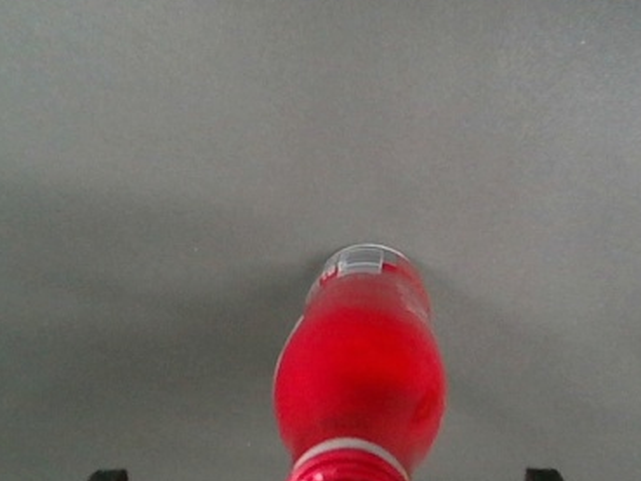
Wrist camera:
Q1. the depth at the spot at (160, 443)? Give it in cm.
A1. 32.9 centimeters

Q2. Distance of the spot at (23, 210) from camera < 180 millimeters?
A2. No

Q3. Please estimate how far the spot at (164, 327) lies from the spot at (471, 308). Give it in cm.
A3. 14.4 centimeters

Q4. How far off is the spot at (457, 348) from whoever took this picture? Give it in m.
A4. 0.310 meters

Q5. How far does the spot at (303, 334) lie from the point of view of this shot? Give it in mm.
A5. 204 millimeters

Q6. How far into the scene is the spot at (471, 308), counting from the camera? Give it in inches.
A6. 12.1 inches

